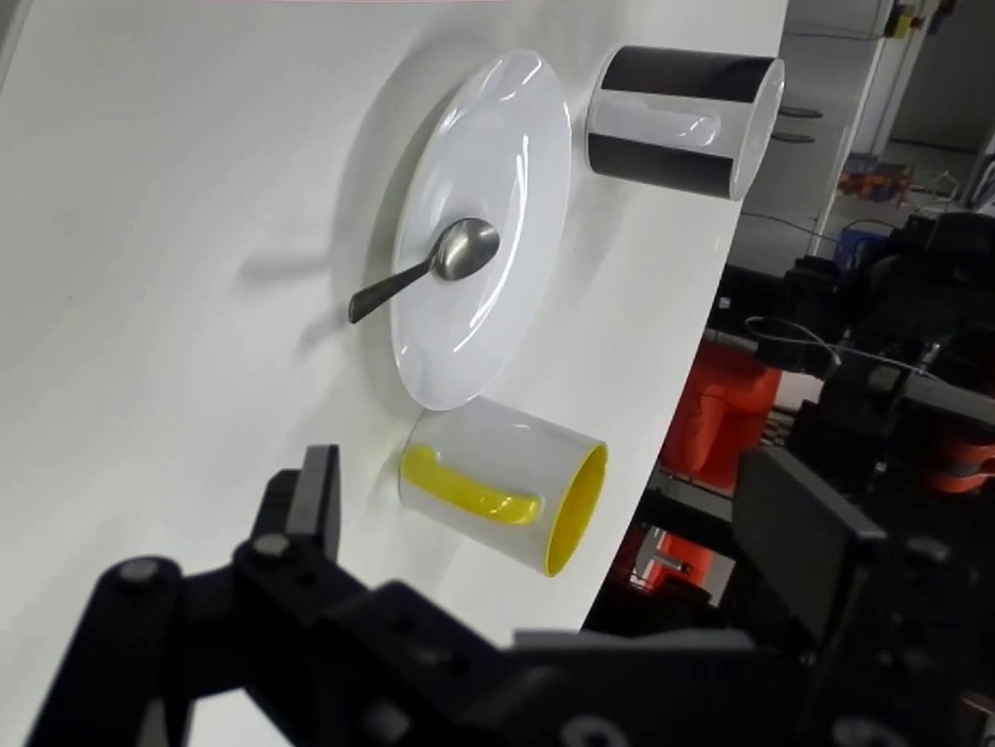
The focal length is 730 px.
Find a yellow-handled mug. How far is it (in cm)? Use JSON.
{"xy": [499, 470], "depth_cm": 39.1}
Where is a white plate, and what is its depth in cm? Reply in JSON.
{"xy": [493, 171], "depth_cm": 38.7}
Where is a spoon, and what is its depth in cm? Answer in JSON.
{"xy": [470, 240], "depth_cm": 37.4}
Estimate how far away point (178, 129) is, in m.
0.220
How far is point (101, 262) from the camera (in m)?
0.213
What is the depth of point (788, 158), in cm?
255.5
